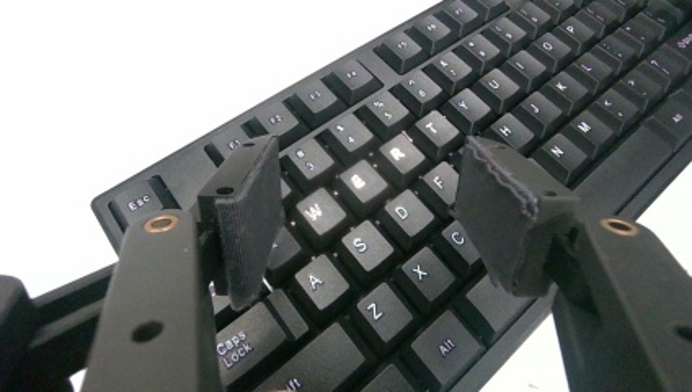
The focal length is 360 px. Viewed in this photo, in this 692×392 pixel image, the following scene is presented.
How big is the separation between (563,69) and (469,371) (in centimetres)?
13.8

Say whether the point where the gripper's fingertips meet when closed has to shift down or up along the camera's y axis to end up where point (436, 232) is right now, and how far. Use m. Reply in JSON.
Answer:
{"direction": "down", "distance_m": 0.017}

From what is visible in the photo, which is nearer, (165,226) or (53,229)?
(165,226)

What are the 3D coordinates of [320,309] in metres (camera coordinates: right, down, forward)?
(-0.008, 0.034, 0.107)

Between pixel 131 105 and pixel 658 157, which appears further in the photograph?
pixel 131 105

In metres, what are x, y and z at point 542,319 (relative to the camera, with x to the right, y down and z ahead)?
(0.065, 0.041, 0.116)

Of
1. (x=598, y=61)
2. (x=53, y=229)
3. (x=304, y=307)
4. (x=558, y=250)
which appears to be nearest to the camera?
(x=558, y=250)

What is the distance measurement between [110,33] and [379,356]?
0.660 feet

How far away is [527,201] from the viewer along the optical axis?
0.225ft

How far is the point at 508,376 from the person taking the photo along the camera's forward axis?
0.119 metres

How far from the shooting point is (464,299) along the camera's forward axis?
112 millimetres

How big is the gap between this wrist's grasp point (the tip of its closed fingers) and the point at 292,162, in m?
0.032

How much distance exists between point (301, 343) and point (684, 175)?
181mm

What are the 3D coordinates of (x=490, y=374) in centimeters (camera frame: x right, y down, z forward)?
(4.4, 5.5, 10.7)

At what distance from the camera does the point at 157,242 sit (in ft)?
0.213

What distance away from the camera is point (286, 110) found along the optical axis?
138 mm

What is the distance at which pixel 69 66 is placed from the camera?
0.559 feet

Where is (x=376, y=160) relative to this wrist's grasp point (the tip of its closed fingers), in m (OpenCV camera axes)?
(0.007, -0.009, 0.026)

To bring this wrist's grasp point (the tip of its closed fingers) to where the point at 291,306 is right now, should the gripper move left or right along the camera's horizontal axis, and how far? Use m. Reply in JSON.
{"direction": "left", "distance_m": 0.022}

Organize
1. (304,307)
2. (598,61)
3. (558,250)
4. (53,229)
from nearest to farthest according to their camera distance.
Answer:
(558,250) < (304,307) < (53,229) < (598,61)

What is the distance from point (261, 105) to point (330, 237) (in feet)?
0.205

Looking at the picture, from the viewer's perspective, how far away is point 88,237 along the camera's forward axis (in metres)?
0.135

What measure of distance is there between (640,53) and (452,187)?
12.3 cm

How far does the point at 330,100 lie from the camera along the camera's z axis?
141 millimetres

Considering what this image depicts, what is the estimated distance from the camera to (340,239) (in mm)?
122

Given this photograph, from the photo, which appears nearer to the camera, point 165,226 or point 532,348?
point 165,226

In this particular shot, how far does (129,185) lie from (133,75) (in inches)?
2.96
